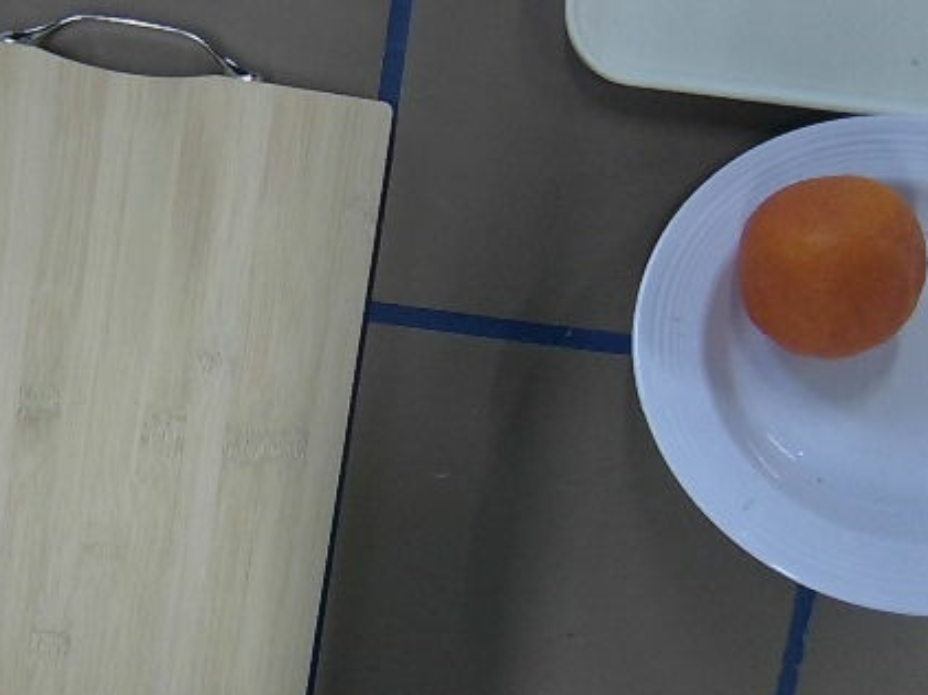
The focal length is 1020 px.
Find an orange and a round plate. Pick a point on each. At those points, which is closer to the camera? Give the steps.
Orange: pixel (834, 260), depth ≈ 43.5 cm
Round plate: pixel (871, 473), depth ≈ 49.8 cm
Comparison: 43.5 < 49.8
Answer: orange
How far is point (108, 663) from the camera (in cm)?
48.6
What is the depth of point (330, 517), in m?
0.483
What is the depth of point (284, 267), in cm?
46.6
